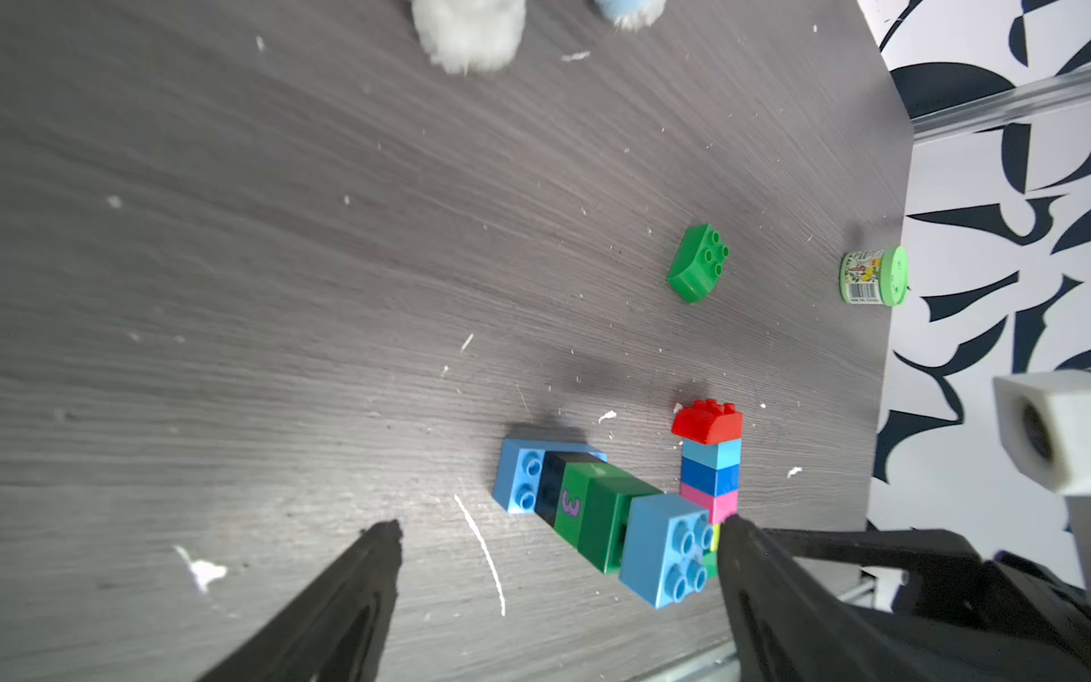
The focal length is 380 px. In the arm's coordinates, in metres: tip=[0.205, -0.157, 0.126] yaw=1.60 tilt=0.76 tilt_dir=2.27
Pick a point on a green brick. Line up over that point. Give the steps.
Green brick: at (611, 493)
Spot straight below the gripper: (416, 435)
Error right in the picture ≈ 0.061 m
Error up in the picture ≈ -0.019 m
Picture right, in the arm's axes = (cos(yaw), sin(yaw)) = (cos(1.60), sin(1.60)) = (-0.029, 1.000)
Picture up, in the arm's axes = (-sin(yaw), cos(yaw)) = (-1.000, -0.029)
Move = error right × picture right + error up × picture up = 0.061 × (-0.029, 1.000) + (-0.019) × (-1.000, -0.029) = (0.017, 0.062) m
Goal = tip + move = (0.205, -0.157) + (0.017, 0.062) = (0.222, -0.095) m
Distance to move = √(0.017² + 0.062²) = 0.064 m
Already lined up (within 0.02 m)? 0.064 ≥ 0.02, so no
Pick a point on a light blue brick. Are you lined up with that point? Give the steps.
Light blue brick: at (721, 456)
Spot straight below the gripper: (416, 435)
Error right in the picture ≈ 0.212 m
Error up in the picture ≈ -0.045 m
Picture right, in the arm's axes = (cos(yaw), sin(yaw)) = (cos(1.60), sin(1.60)) = (-0.029, 1.000)
Picture up, in the arm's axes = (-sin(yaw), cos(yaw)) = (-1.000, -0.029)
Move = error right × picture right + error up × picture up = 0.212 × (-0.029, 1.000) + (-0.045) × (-1.000, -0.029) = (0.039, 0.213) m
Goal = tip + move = (0.205, -0.157) + (0.039, 0.213) = (0.244, 0.056) m
Distance to move = √(0.039² + 0.213²) = 0.217 m
Lined up (within 0.02 m)? 0.217 ≥ 0.02, so no
